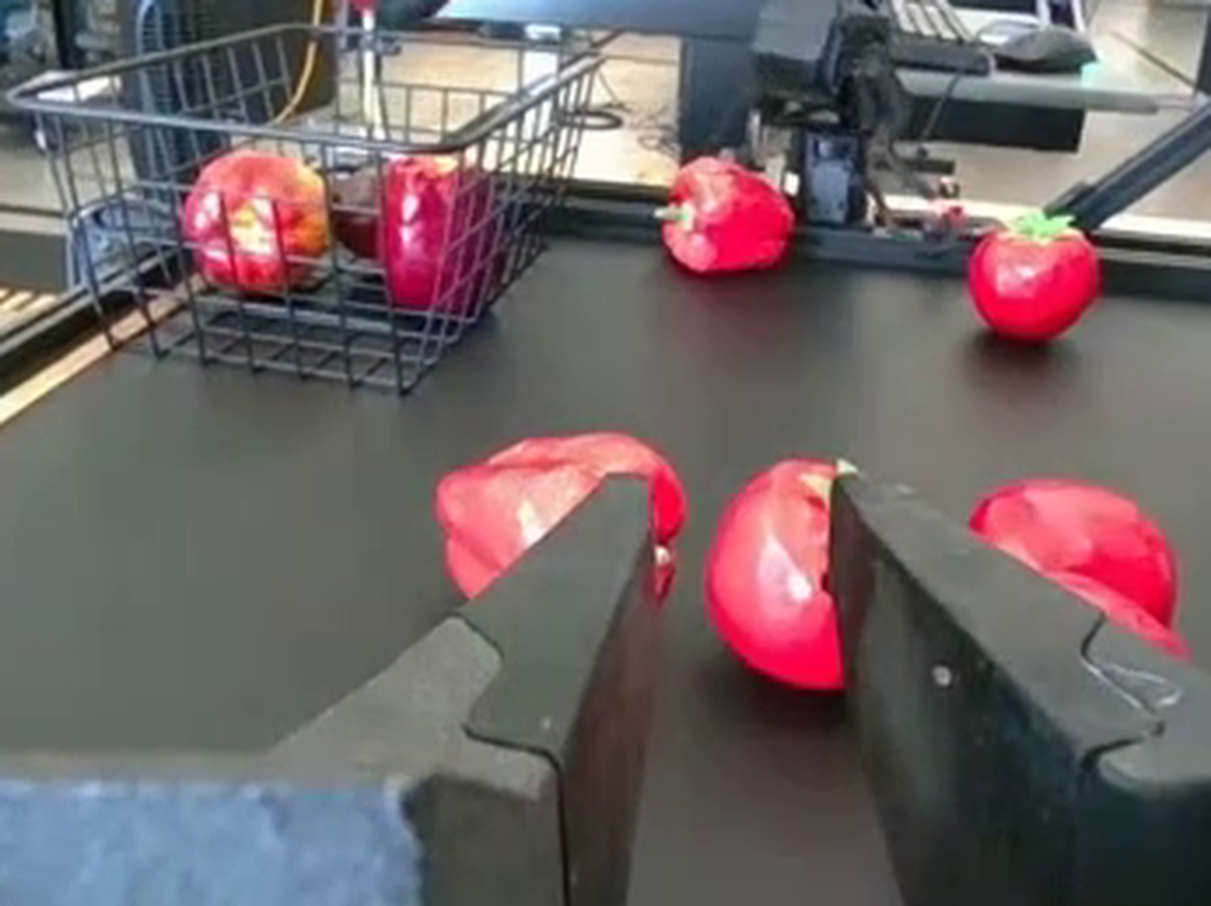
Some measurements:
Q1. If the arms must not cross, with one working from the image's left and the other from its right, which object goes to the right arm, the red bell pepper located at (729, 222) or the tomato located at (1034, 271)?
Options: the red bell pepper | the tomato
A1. the tomato

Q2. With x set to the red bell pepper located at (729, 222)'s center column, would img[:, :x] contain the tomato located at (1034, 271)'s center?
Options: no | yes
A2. no

